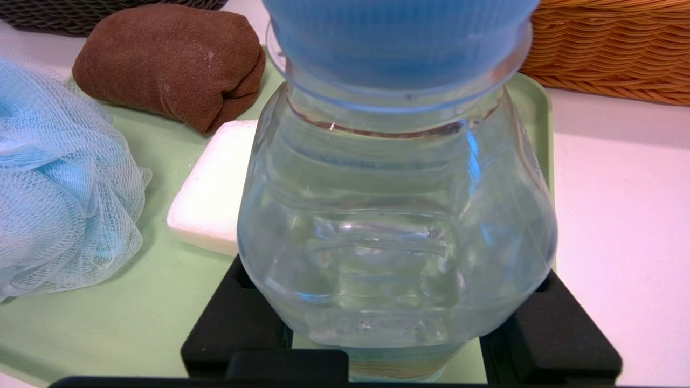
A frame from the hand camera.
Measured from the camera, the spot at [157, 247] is 0.208 m away.
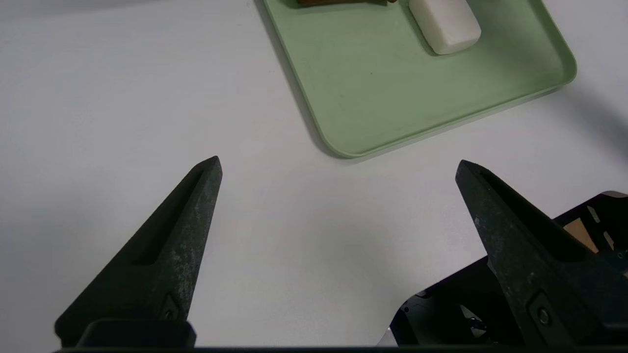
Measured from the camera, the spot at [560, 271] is 0.071 m away.
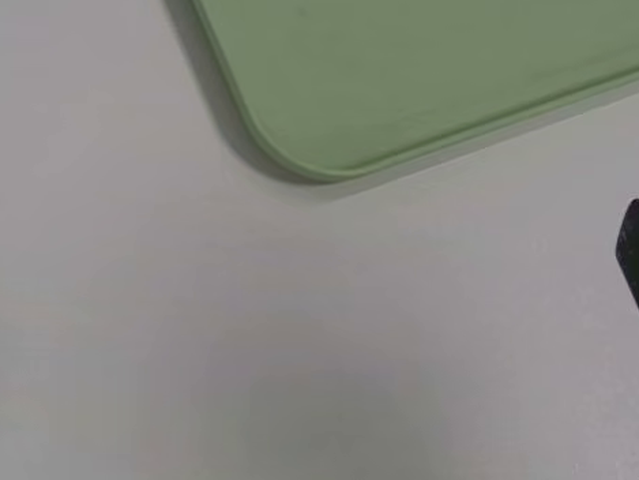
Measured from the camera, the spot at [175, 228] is 0.304 m away.
